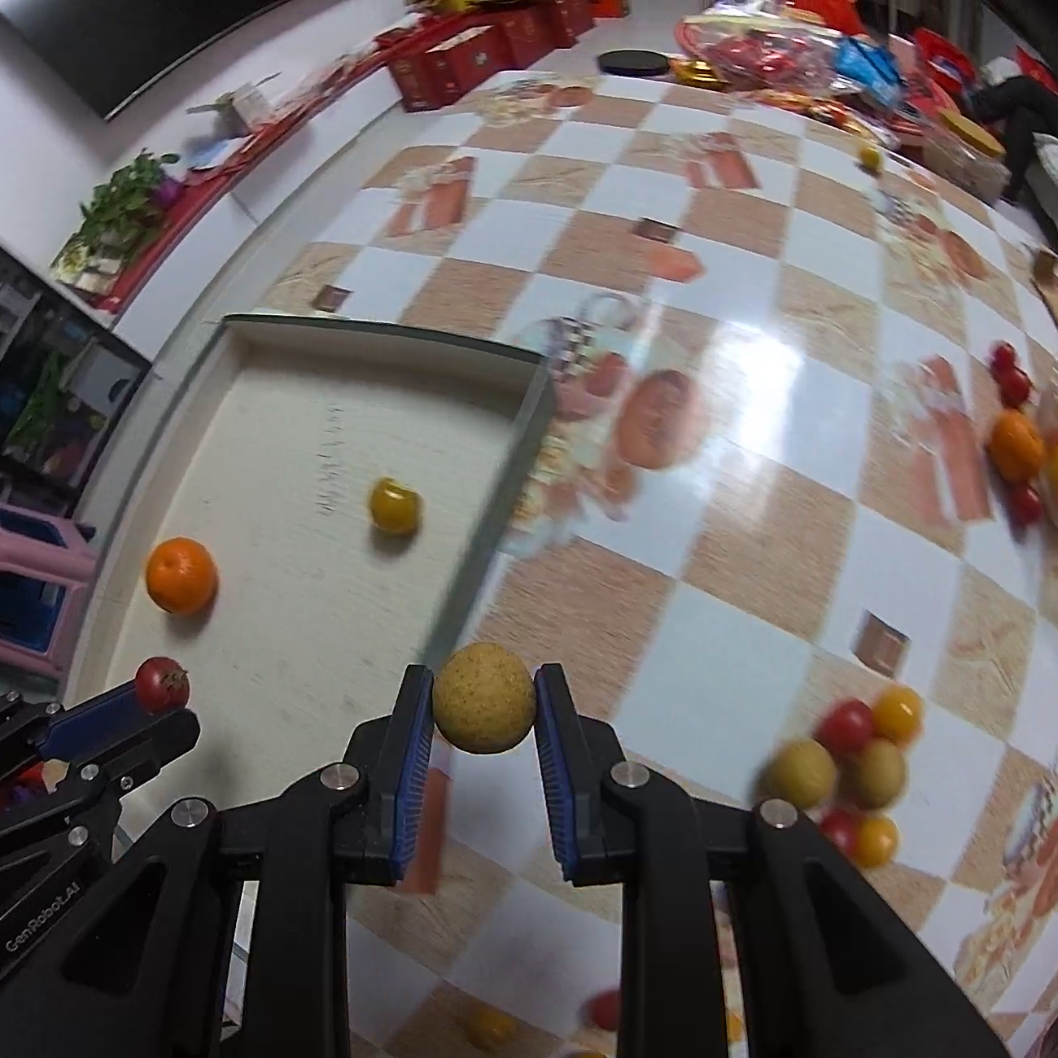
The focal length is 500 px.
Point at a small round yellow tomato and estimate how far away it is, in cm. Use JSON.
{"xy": [395, 509], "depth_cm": 19.9}
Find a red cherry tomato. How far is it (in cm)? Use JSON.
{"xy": [160, 681], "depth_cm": 15.1}
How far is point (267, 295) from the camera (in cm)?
29.6
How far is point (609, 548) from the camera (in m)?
0.19
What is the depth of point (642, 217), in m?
0.24
